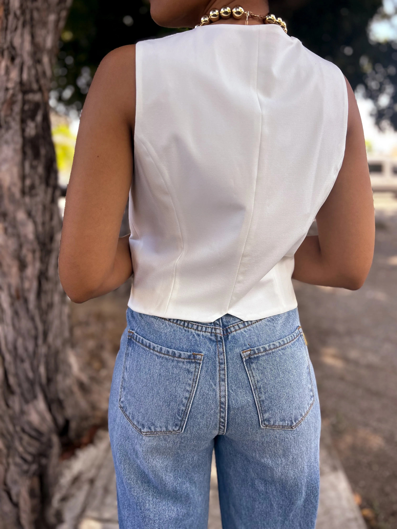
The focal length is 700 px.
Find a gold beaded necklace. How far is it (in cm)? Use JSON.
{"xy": [238, 16], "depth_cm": 113.0}
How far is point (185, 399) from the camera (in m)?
1.145
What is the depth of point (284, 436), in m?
1.198
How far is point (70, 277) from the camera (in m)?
1.141
